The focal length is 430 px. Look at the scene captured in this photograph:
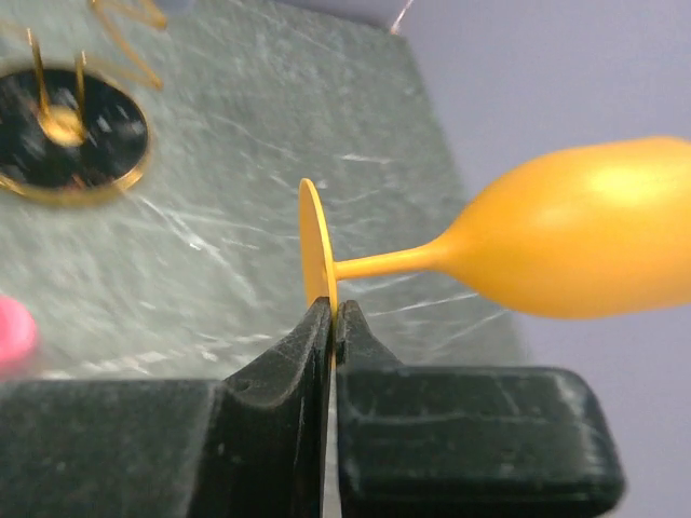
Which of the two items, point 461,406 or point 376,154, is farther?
point 376,154

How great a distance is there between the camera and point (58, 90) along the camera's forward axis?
41.3 cm

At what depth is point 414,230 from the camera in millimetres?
608

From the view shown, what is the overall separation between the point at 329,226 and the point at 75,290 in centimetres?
28.2

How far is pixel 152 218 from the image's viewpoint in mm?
431

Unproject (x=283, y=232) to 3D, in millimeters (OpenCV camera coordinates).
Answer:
(-83, -28, 502)

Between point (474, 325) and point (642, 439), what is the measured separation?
23.5 centimetres

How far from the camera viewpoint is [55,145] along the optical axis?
15.43 inches

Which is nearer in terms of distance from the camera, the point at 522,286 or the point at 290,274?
the point at 522,286

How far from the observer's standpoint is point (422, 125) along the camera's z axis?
28.03 inches

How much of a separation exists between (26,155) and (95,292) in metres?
0.14

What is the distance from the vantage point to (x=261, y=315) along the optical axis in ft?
1.48

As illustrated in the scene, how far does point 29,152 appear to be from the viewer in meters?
0.38

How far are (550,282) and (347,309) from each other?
81 mm

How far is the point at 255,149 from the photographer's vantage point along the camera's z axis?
526 millimetres

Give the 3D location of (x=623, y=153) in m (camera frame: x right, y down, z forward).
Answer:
(0.109, -0.041, 0.170)

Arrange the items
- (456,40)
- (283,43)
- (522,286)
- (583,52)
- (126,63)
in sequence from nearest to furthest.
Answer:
(522,286), (126,63), (583,52), (283,43), (456,40)
